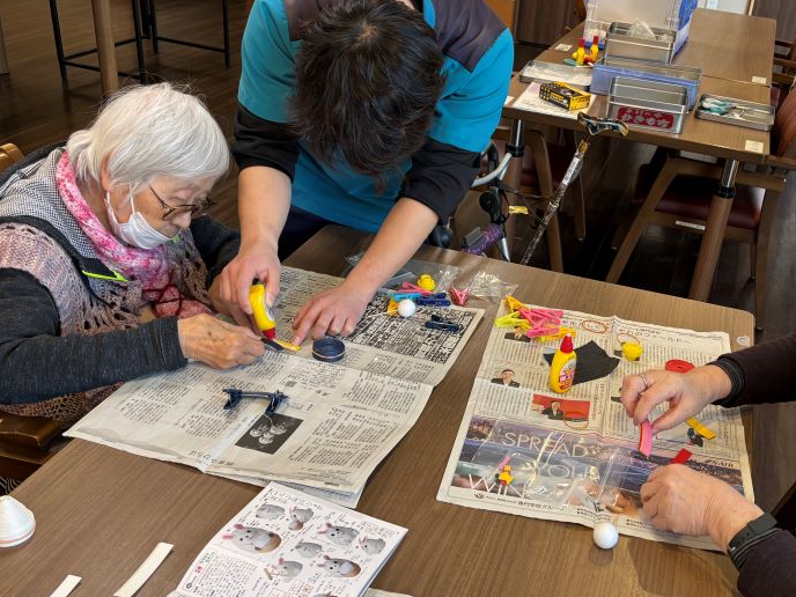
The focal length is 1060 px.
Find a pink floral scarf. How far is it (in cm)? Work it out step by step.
Position in the image: (125, 255)
Edge pixels: (56, 171), (188, 316)
Size in pixels = √((188 − 56)² + (316 − 171)²) = 196 px
Real size ≈ 30.3 cm
Depth = focal length × real size / size in pixels = 1060 × 30.3 / 196 = 163.9 cm
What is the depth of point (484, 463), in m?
1.38
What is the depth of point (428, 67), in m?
1.45
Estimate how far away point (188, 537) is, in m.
1.23
